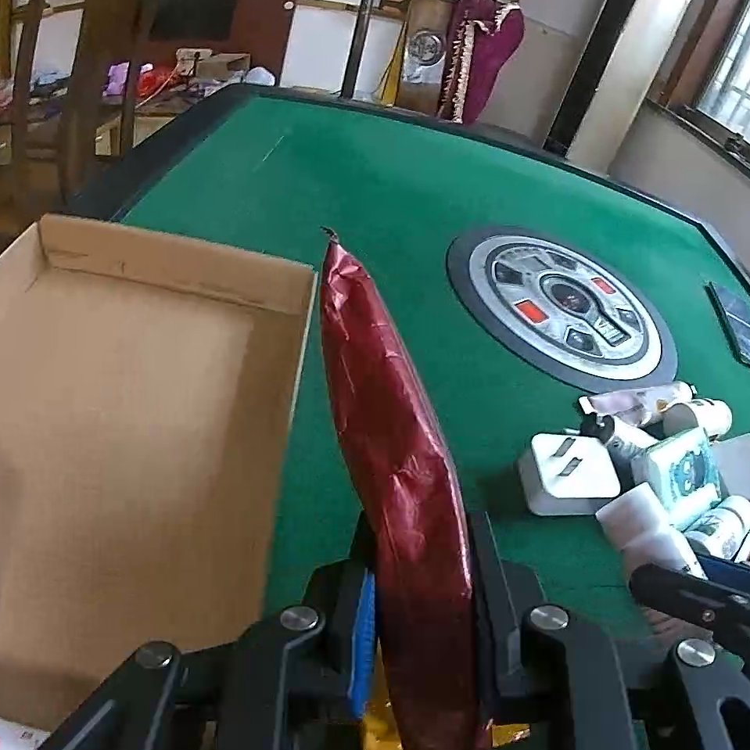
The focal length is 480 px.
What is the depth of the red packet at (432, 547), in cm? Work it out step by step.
True span ≈ 2.2 cm
Edge pixels: (374, 561), (471, 539)
Span in pixels = √((471 - 374)² + (561 - 539)²) = 99 px
Depth = focal length × true span / span in pixels = 480 × 2.2 / 99 = 10.7 cm
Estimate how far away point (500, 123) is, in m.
2.060
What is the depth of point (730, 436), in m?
0.361
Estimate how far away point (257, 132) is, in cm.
49.7
